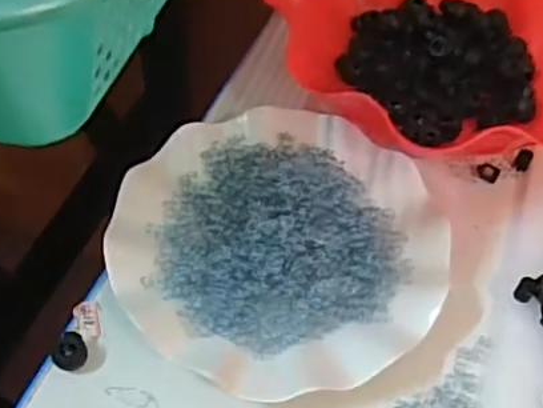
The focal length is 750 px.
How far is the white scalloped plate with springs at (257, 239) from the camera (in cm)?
41.2
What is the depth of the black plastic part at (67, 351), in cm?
38.1
